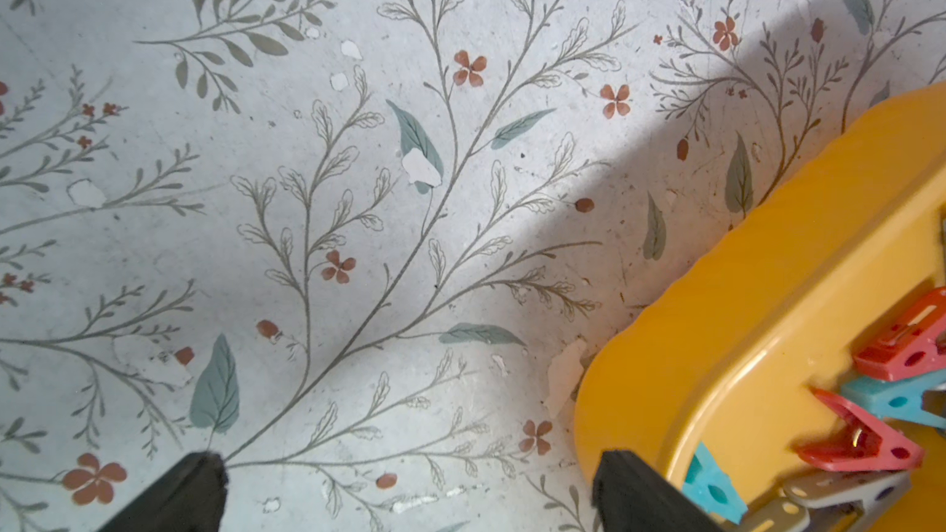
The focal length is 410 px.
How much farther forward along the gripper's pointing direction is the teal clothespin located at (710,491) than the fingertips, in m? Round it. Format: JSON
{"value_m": 0.04}

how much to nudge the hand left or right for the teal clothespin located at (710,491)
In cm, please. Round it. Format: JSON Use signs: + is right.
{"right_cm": 11}

